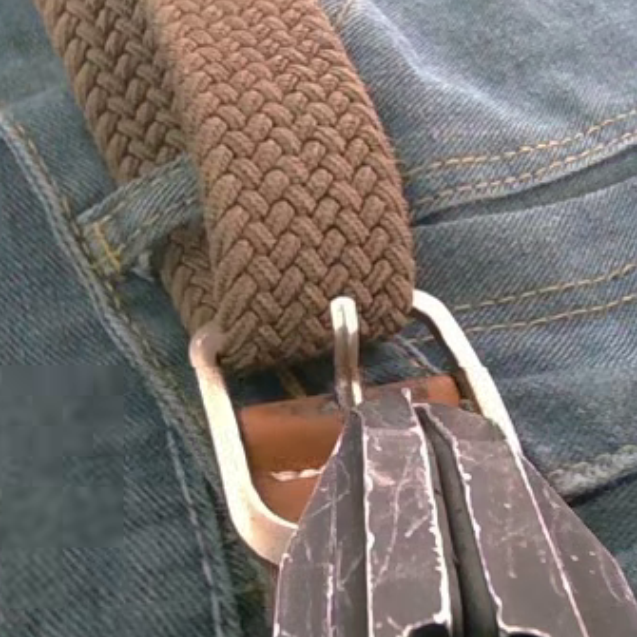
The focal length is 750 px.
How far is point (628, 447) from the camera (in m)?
0.113
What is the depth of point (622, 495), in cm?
11.1
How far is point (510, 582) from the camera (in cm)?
6.2
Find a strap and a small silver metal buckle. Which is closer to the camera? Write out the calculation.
Strap: at (196, 40), depth ≈ 12.2 cm
Small silver metal buckle: at (267, 533), depth ≈ 8.9 cm
Comparison: 8.9 < 12.2
Answer: small silver metal buckle
